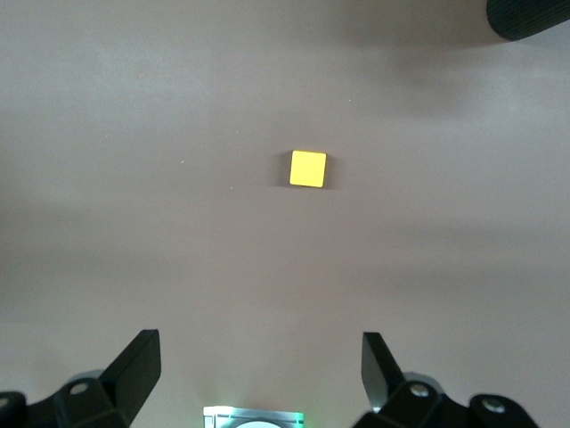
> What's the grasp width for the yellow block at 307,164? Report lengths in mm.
Probably around 48 millimeters.
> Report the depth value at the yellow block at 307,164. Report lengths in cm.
50.7 centimeters or so.
